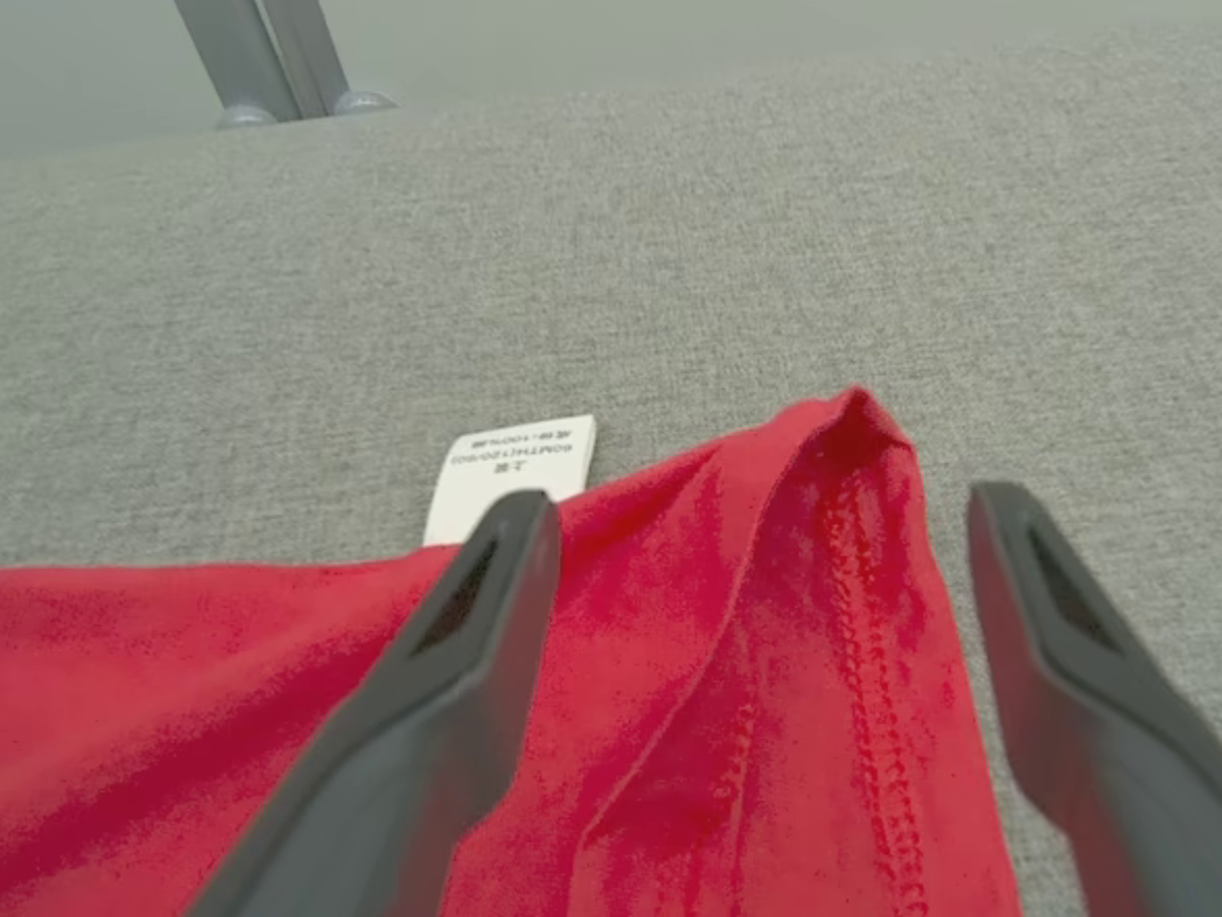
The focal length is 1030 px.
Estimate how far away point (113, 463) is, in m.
0.195
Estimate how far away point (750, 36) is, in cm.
58.6
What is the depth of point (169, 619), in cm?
16.2
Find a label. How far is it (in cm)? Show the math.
Position in the image: (525, 457)
Endpoints: (432, 500), (594, 437)
Apparent span = √((594 - 432)² + (500 - 437)²) = 174 px
Physical span ≈ 3.1 cm
Distance = focal length × physical span / apparent span = 1030 × 3.1 / 174 = 18.4 cm
